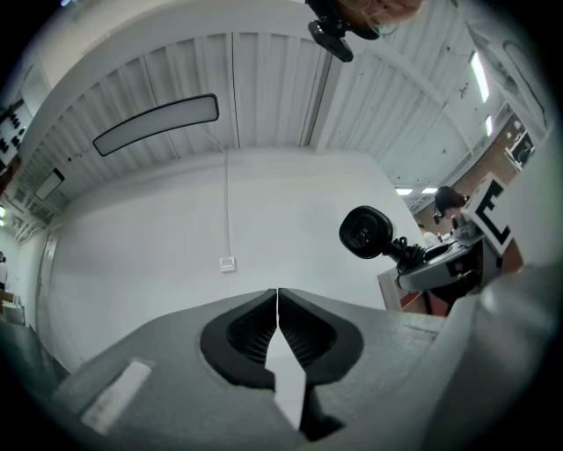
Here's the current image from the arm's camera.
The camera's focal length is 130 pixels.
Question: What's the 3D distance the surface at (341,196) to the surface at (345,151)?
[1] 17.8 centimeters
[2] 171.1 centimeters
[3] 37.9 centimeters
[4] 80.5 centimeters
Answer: [4]

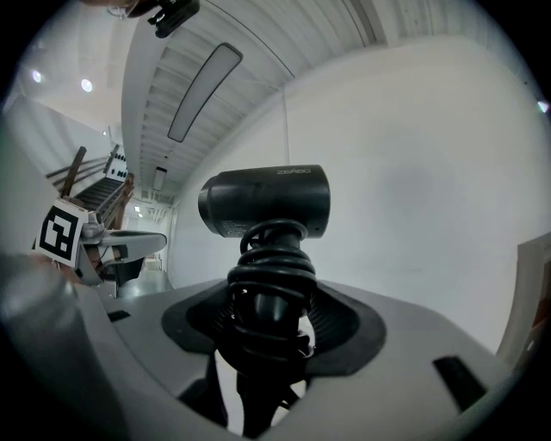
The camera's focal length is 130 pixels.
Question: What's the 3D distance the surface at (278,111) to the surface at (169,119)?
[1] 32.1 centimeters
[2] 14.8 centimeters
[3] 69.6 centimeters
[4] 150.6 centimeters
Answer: [4]

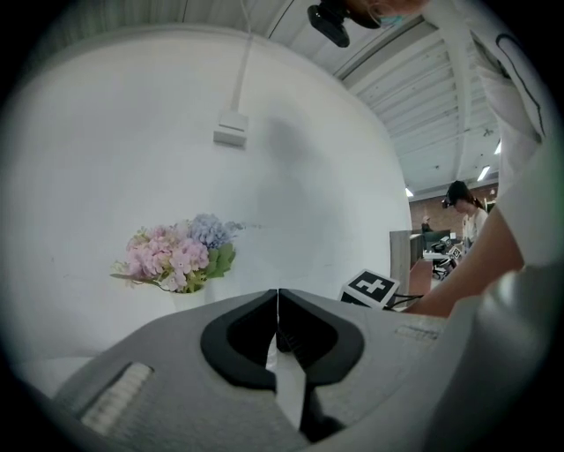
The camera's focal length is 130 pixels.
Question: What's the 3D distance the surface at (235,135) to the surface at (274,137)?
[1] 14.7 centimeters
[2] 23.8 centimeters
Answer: [1]

